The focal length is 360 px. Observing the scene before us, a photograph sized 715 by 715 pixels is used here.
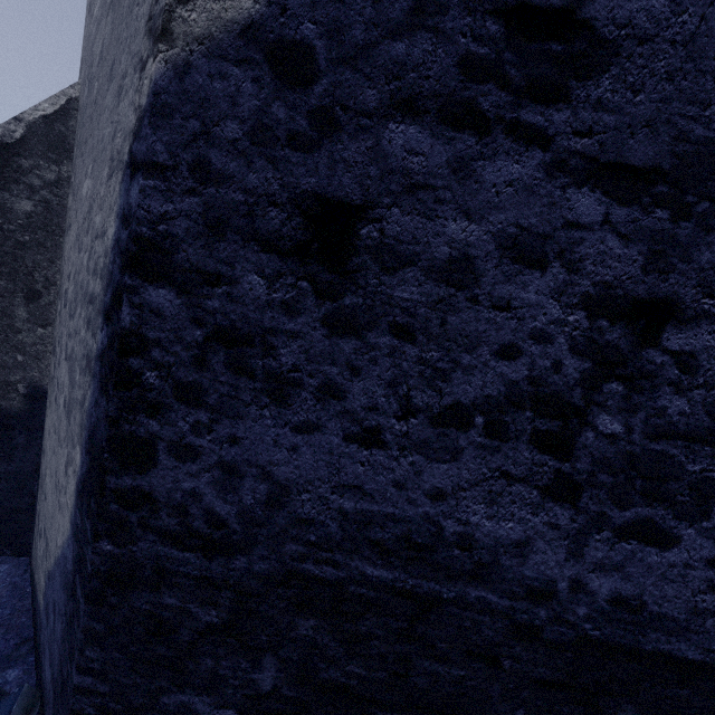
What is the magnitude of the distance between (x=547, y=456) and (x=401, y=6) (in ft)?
6.27

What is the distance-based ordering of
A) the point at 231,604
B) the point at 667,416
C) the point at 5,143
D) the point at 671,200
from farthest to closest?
the point at 5,143 > the point at 231,604 > the point at 667,416 > the point at 671,200

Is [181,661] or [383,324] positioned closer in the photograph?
[383,324]

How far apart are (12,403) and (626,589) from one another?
17.8ft

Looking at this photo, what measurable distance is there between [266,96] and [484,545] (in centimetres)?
215

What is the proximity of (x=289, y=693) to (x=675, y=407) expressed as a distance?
2.23m

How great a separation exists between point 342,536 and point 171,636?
1.05 metres

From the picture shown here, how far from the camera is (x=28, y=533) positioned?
162 inches

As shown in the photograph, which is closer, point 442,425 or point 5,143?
point 442,425

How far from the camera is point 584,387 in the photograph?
149cm

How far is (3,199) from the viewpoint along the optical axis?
3529 mm

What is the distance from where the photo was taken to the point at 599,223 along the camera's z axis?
142 centimetres

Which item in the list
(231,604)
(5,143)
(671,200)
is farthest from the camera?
(5,143)

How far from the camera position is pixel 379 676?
1.73m

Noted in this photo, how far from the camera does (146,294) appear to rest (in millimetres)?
1615

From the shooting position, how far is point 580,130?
1385 millimetres

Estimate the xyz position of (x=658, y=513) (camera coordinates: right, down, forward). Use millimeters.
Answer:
(1283, 664, 1523)

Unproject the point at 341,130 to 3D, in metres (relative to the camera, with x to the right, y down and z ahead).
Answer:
(-0.07, -0.93, 1.46)

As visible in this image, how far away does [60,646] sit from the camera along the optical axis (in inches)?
88.7

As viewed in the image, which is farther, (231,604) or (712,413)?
(231,604)

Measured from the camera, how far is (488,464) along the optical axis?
156cm

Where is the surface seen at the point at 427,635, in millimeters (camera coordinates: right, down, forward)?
(329, 1307, 1683)

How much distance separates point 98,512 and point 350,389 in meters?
1.40
